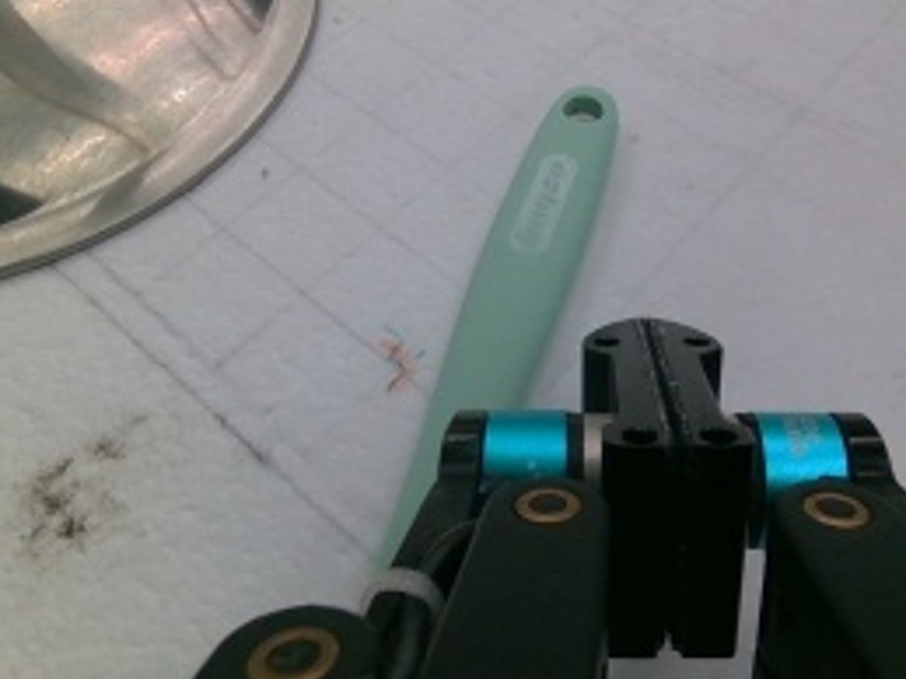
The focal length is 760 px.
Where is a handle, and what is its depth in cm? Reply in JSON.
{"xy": [536, 260], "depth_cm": 13.8}
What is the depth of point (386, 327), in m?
0.136
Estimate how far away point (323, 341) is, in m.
0.135
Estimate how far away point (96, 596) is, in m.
0.112
